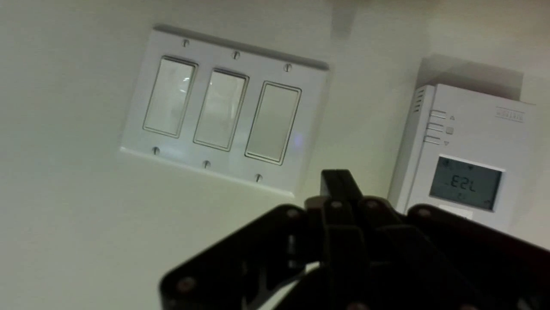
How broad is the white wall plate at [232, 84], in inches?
approximately 6.5 inches
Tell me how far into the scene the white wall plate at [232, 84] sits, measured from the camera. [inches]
approximately 10.9 inches
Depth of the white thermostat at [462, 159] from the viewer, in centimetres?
approximately 25.2 centimetres
